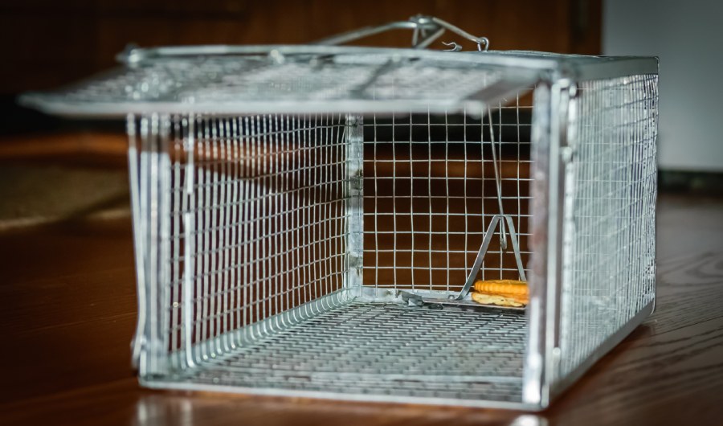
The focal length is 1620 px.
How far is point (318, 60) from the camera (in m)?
0.631
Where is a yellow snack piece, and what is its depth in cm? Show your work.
Location: (503, 287)
Edge pixels: (475, 285), (528, 289)
Span in pixels = √((528 − 475)² + (289 − 285)²) = 53 px
True span ≈ 2.5 cm
Distance = focal length × true span ÷ span in pixels = 1620 × 2.5 ÷ 53 = 76.4 cm
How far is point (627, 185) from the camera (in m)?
0.684
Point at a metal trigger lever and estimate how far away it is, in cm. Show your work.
Location: (494, 223)
Edge pixels: (463, 297), (489, 108)
Span in pixels = √((489 − 463)² + (297 − 108)²) = 191 px
True span ≈ 8.8 cm
Distance = focal length × true span ÷ span in pixels = 1620 × 8.8 ÷ 191 = 74.6 cm
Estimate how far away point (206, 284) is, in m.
0.641
